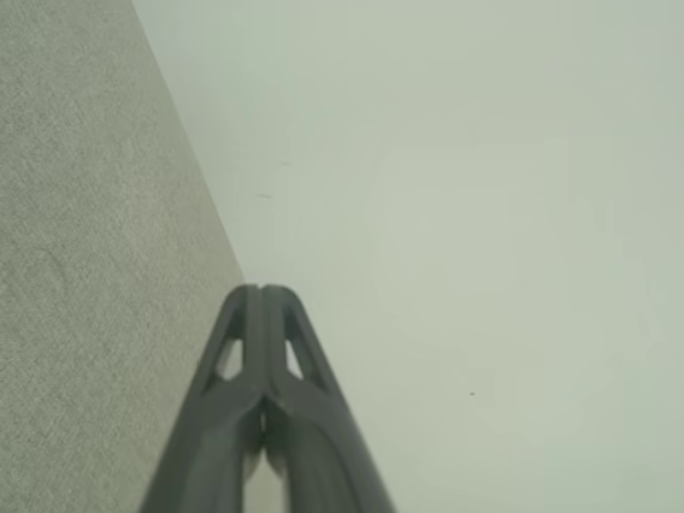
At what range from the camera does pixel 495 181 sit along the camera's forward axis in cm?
68.1

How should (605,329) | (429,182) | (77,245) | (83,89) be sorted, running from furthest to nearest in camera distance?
(605,329)
(429,182)
(83,89)
(77,245)

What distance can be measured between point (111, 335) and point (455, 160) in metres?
0.495

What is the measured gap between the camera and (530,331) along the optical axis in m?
0.793

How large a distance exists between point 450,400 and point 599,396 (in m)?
0.197

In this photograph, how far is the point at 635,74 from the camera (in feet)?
2.037

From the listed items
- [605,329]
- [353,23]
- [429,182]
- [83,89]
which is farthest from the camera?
[605,329]

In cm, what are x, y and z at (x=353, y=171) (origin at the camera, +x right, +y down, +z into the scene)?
(1.1, -9.5, 66.4)

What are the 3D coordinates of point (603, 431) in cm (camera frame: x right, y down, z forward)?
(37.1, 25.2, 88.8)

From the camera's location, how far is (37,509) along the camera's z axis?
18.1cm

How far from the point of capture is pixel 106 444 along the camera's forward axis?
22.7 centimetres

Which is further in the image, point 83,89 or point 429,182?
point 429,182

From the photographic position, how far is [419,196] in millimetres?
685

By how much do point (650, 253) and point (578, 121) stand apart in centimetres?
19.6

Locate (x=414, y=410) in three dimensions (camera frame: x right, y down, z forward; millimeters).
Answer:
(104, 222, 864)

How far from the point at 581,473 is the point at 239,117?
0.742 meters

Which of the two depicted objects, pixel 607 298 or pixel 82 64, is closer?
pixel 82 64

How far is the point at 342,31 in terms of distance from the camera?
1.922ft

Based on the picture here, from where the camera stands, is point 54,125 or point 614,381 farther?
point 614,381

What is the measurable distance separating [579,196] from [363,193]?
0.236 m

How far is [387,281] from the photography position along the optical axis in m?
0.744

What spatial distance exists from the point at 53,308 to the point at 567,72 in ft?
1.851

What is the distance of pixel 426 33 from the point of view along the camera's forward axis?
59.5 cm
